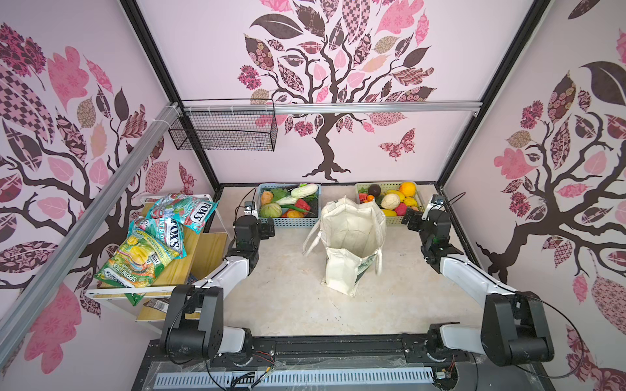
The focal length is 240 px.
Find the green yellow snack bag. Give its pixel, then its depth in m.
(142, 254), 0.550 m
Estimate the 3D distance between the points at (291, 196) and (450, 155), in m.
0.794
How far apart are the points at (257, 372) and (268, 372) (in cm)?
3.9
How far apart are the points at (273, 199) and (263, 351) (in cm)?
59.3
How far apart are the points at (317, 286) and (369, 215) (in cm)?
33.3
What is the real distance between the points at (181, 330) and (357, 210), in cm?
62.4
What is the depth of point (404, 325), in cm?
81.1
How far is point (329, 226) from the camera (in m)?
0.884
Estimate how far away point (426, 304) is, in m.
0.860
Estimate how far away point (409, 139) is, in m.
1.104
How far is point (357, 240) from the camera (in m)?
1.018
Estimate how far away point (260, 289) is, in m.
0.900
